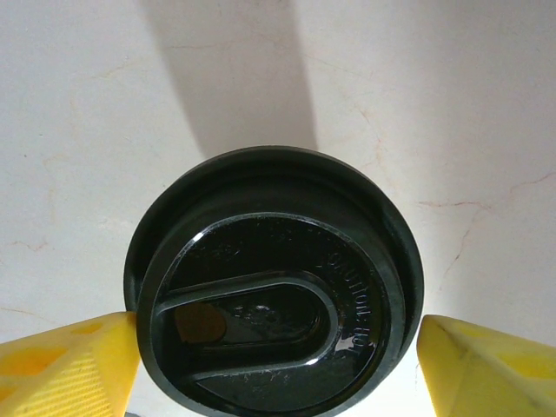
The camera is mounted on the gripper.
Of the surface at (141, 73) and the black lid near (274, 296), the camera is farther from the surface at (141, 73).
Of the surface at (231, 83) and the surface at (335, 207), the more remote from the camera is the surface at (231, 83).
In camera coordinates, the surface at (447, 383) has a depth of 8 cm.
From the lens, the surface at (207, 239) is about 8 cm away.
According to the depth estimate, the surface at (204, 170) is 9 cm from the camera.
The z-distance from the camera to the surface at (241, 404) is 10 cm.
